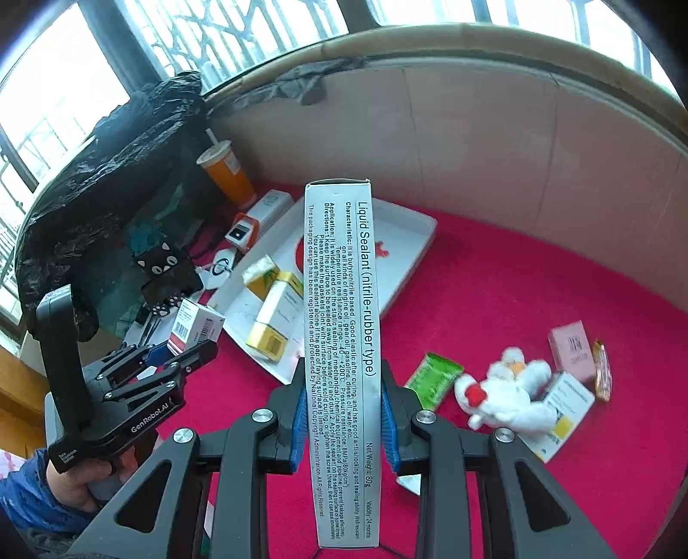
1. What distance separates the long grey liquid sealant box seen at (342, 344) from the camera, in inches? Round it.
4
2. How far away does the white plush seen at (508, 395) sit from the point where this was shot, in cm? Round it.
19
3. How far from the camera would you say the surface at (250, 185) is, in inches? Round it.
23
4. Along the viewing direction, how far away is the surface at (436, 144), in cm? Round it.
32
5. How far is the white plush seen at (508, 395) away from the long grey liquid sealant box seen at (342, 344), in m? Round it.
0.19
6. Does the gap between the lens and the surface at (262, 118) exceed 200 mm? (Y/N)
Y
